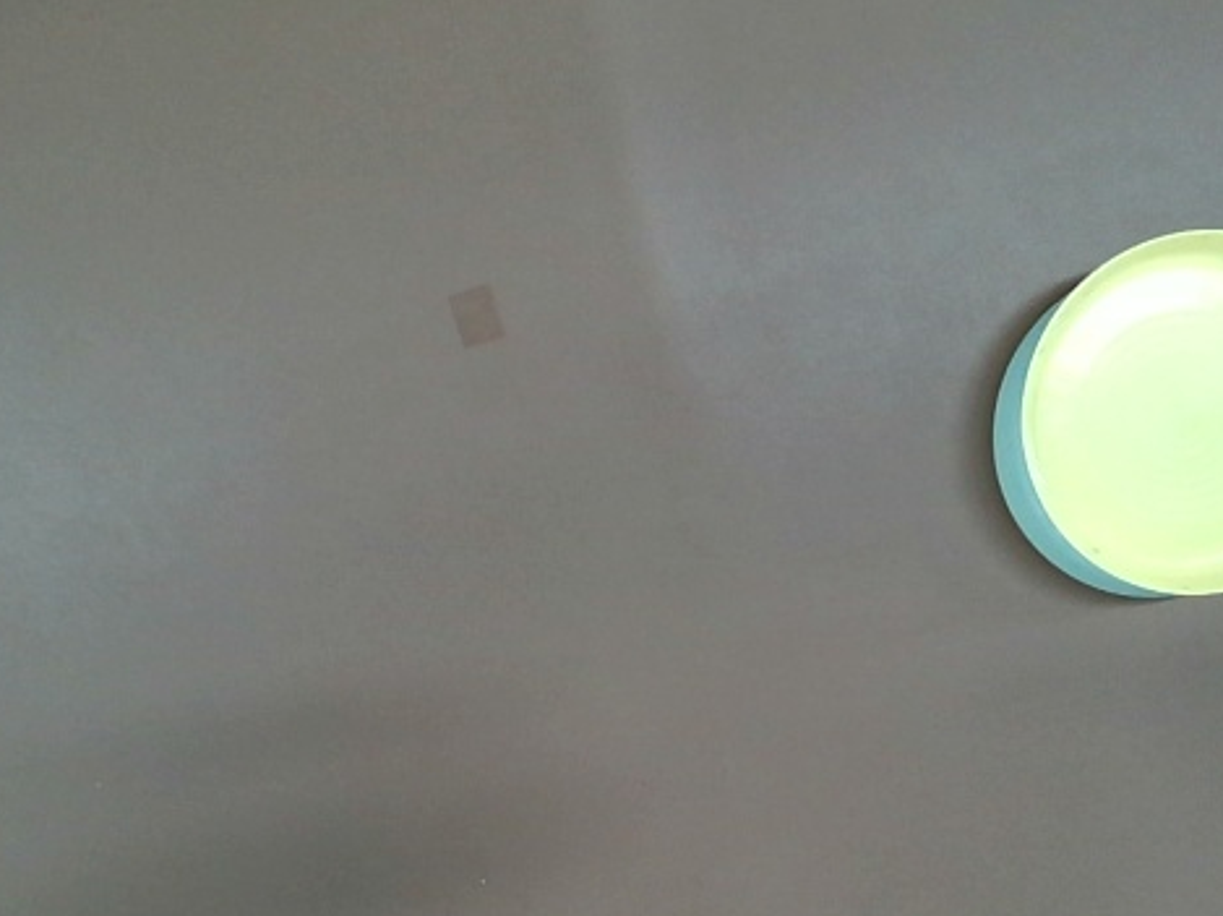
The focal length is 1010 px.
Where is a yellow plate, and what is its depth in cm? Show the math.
Location: (1206, 379)
Endpoints: (1203, 233), (1203, 593)
Size in the image = 593 − 233 = 360 px
True size ≈ 18.2 cm
Distance = focal length × true size / size in the image = 1010 × 18.2 / 360 = 51.1 cm
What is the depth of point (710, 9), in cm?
52.6
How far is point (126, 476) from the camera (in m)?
0.56
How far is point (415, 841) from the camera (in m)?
0.58
